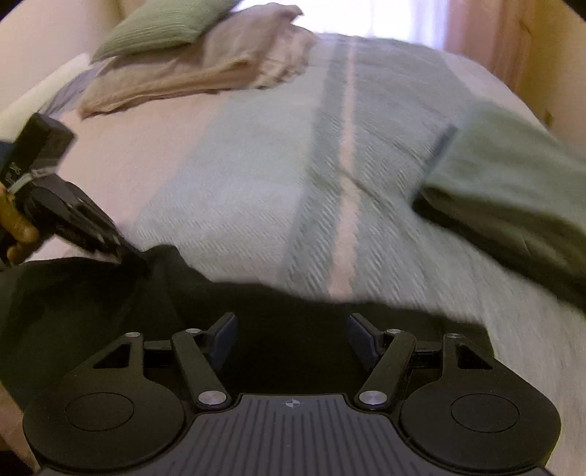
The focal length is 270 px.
Roughly how far is pixel 123,113 from pixel 370,335 in the actual scene?
=> 804 mm
Where along the depth axis is pixel 123,113, counting from the camera?
=> The camera is 588 mm from pixel 123,113.
So how far away from us is pixel 370,335 in this picture?
=> Pixel 370,335 sits about 99 mm away.
what depth is pixel 114,437 at
=> Somewhere near 37 mm.
Pixel 501,313 — depth?
=> Somewhere near 196 mm.
Depth-wise, how much farther is pixel 168,58 than pixel 306,145?
=> by 142 mm
i need the depth for pixel 223,84
=> Depth: 528 mm.
